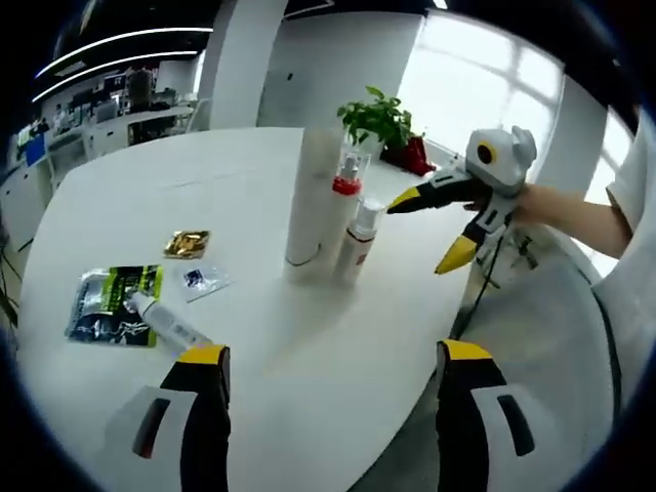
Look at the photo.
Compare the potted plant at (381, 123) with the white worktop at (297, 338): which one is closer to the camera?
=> Should be the white worktop.
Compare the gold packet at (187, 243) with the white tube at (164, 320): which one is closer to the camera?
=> Should be the white tube.
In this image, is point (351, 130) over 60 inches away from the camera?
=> no
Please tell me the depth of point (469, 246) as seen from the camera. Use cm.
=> Maybe 18.3 centimetres.
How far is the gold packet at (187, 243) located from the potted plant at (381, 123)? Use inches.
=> It comes to 34.9 inches.
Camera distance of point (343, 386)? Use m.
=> Depth: 0.182 metres.
